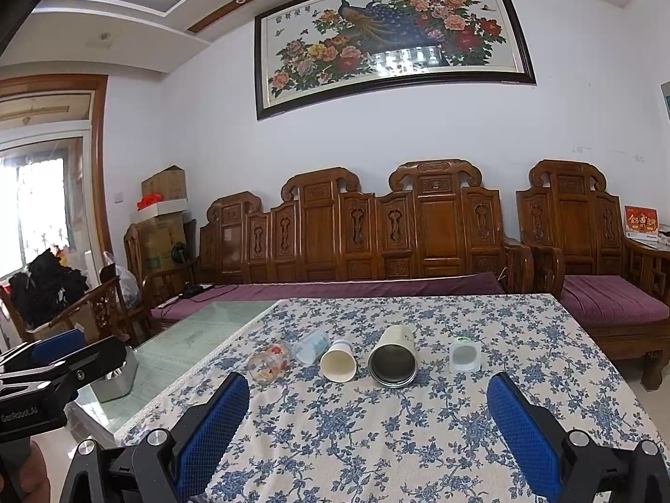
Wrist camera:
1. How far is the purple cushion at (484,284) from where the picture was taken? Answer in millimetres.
1346
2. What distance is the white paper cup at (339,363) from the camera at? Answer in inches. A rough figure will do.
22
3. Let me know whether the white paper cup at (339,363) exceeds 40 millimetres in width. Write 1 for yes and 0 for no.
1
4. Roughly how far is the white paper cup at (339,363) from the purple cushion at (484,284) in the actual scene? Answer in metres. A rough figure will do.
1.01
